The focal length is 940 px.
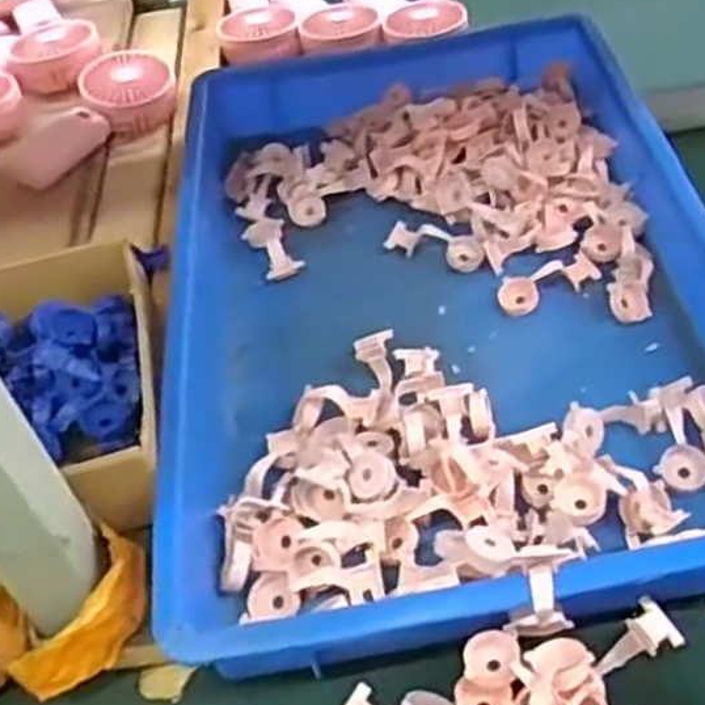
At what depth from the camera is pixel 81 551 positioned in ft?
1.754

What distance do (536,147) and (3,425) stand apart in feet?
1.571

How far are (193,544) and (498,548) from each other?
170mm

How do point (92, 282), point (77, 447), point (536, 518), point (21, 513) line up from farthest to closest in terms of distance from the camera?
point (92, 282), point (77, 447), point (536, 518), point (21, 513)

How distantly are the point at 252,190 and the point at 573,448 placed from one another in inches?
14.65

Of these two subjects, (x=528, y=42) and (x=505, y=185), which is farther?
(x=528, y=42)

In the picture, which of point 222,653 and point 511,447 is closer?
point 222,653

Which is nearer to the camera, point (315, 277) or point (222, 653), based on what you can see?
point (222, 653)

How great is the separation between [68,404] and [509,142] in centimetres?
39.7

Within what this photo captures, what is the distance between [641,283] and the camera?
0.661 metres

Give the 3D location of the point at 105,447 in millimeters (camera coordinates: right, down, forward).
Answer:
(-152, 58, 604)

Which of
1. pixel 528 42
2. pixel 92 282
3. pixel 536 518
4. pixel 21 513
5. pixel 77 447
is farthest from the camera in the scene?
pixel 528 42

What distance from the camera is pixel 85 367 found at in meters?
0.622

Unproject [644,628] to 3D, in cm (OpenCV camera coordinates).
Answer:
(15.7, 14.7, 51.0)

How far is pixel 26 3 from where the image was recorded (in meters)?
1.024

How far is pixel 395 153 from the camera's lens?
0.771 metres

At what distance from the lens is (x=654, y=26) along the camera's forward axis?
1.348 m

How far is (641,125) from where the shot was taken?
708 millimetres

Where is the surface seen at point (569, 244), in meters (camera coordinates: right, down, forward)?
(0.161, -0.080, 0.687)

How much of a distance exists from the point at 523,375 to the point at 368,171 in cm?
23.2

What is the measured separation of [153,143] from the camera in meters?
0.871

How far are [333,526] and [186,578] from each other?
0.091 metres

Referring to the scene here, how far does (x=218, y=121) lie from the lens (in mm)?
844
